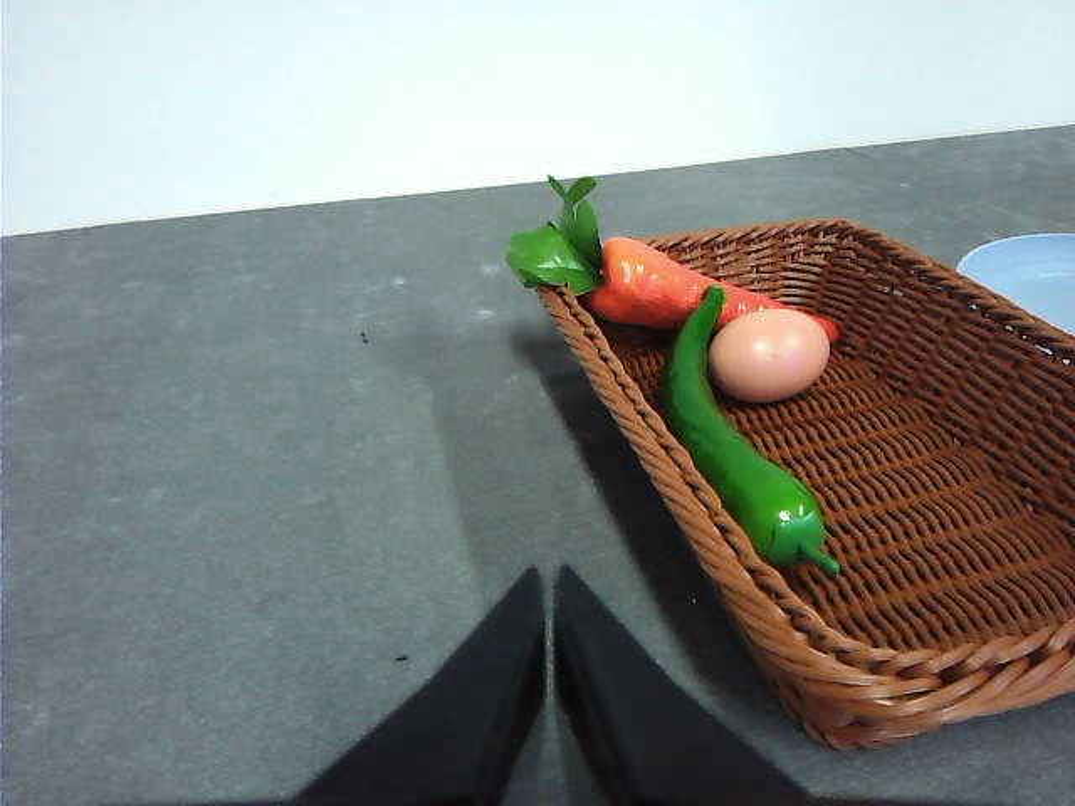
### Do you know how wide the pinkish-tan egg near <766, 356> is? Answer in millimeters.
54mm

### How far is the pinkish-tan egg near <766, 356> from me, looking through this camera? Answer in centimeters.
35cm

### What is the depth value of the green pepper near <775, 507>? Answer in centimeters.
26cm

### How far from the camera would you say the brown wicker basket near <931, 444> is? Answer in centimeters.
35cm

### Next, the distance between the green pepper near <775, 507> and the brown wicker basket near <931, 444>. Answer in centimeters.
13cm

